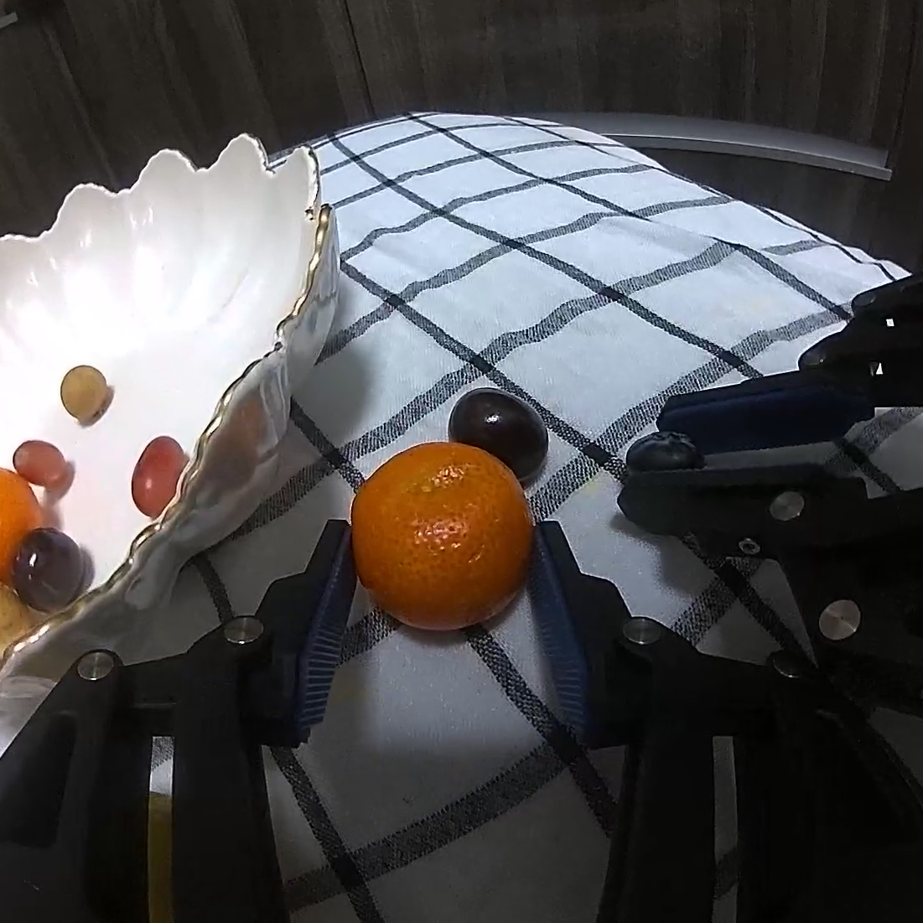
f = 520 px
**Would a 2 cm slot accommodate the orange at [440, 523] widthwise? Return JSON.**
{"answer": false}

